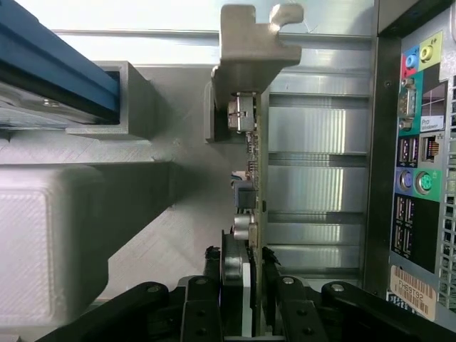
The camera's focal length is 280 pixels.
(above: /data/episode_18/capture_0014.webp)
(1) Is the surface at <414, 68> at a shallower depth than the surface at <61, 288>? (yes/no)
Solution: No
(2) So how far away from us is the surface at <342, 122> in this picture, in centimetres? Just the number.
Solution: 19.1
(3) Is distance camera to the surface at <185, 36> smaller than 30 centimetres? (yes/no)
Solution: Yes
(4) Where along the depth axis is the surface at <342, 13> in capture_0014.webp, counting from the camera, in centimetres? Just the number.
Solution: 18.7
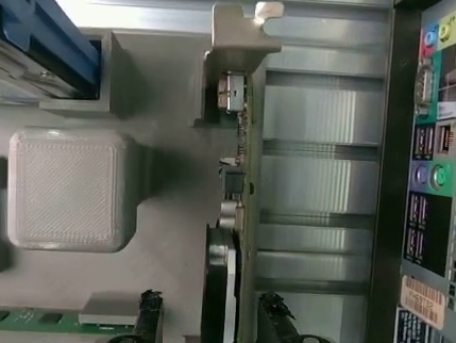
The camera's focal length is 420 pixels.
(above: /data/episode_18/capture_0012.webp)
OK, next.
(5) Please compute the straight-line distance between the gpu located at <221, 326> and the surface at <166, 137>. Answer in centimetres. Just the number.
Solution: 11.2
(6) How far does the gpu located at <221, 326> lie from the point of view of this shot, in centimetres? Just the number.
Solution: 16.3
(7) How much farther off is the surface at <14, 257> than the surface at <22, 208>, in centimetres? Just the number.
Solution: 13.6
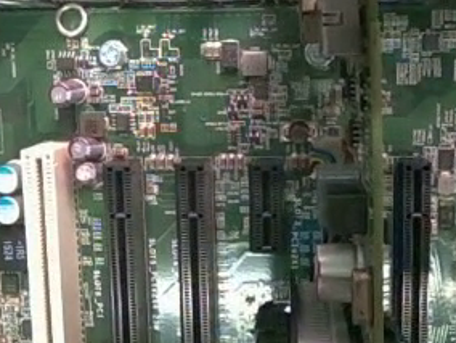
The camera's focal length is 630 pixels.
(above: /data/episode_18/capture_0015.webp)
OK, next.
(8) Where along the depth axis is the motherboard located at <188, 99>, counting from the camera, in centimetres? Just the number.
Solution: 18.1
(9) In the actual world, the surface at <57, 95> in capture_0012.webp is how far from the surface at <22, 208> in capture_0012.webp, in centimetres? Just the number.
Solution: 10.5
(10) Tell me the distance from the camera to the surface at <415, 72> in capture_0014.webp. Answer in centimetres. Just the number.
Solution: 15.8
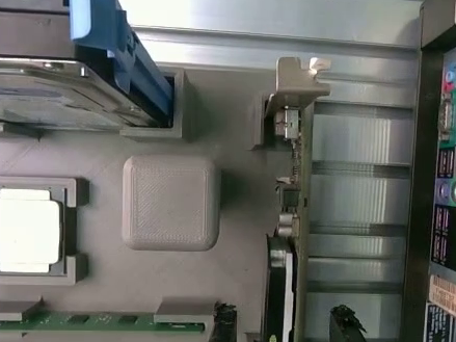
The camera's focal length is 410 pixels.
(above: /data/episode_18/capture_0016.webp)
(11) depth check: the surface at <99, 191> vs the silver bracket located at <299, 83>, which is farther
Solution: surface at <99, 191>
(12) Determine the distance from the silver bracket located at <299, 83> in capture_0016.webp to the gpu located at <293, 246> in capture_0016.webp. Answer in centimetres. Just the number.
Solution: 8.1
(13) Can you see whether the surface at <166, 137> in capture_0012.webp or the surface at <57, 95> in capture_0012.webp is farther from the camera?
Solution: surface at <166, 137> in capture_0012.webp
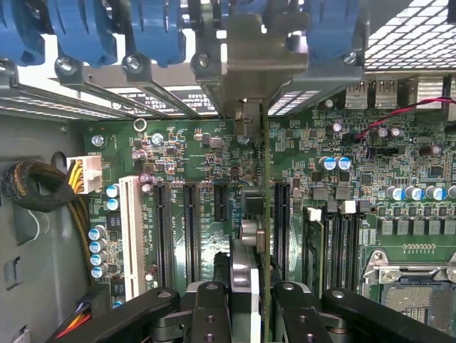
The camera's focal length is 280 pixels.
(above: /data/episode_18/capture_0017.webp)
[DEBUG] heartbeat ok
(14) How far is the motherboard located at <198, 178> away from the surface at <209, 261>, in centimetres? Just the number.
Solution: 5.9
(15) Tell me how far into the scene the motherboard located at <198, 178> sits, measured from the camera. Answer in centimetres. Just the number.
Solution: 19.3
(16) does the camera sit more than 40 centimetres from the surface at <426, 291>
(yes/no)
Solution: No
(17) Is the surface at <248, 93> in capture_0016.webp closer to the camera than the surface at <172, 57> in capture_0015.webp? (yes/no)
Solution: No
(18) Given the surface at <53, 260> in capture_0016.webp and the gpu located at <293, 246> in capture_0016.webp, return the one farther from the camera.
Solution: surface at <53, 260> in capture_0016.webp
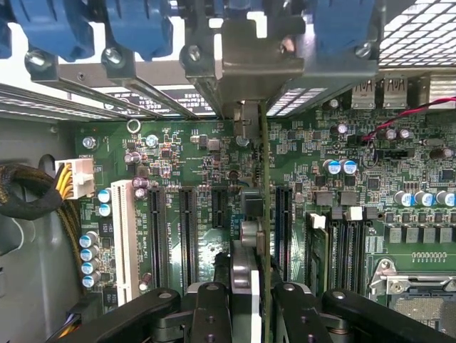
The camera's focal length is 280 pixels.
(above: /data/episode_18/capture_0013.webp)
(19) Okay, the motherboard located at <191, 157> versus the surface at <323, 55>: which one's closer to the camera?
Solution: surface at <323, 55>
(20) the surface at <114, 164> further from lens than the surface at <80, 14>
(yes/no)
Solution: Yes
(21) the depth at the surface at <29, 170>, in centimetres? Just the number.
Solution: 14.6
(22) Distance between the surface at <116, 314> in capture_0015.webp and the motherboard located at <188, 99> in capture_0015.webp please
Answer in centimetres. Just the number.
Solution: 6.7
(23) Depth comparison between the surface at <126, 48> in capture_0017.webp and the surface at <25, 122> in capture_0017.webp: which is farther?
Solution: surface at <25, 122> in capture_0017.webp
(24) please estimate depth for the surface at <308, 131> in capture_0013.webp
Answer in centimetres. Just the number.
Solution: 17.7
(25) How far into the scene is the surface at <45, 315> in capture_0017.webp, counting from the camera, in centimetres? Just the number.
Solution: 16.5
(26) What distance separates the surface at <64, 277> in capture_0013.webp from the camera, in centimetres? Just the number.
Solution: 18.2
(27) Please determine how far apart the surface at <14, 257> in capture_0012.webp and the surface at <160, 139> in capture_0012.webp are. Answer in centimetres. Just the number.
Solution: 10.7
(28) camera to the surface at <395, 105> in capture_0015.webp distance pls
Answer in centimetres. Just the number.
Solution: 17.4
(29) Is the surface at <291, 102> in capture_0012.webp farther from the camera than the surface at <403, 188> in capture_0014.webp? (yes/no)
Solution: Yes
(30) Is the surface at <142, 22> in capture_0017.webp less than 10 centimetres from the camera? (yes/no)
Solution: Yes
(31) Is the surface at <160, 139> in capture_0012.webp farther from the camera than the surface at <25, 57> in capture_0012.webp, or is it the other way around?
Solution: surface at <160, 139> in capture_0012.webp
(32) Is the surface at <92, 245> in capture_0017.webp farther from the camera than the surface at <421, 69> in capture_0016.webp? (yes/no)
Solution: No
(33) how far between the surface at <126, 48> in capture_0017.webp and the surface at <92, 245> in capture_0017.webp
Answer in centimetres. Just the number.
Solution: 15.5
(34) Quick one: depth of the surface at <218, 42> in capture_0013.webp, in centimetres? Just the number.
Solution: 6.8
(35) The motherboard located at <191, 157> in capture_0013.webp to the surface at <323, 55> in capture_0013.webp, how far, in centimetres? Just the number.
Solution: 12.5
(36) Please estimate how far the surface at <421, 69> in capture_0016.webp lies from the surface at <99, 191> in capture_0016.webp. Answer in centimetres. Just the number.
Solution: 21.7
